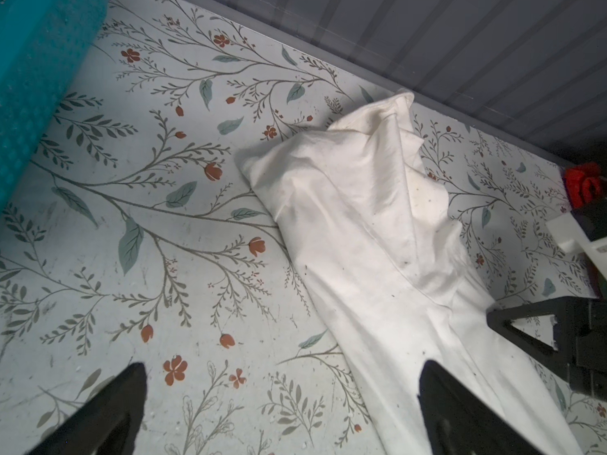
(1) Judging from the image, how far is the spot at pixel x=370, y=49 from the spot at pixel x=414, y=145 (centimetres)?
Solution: 15.0cm.
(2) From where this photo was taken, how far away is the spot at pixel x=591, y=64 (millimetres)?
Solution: 376mm.
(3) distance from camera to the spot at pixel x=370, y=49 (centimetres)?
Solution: 37.5cm.
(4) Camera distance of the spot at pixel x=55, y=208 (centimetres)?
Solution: 18.4cm.
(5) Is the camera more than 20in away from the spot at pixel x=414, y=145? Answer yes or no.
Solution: No.
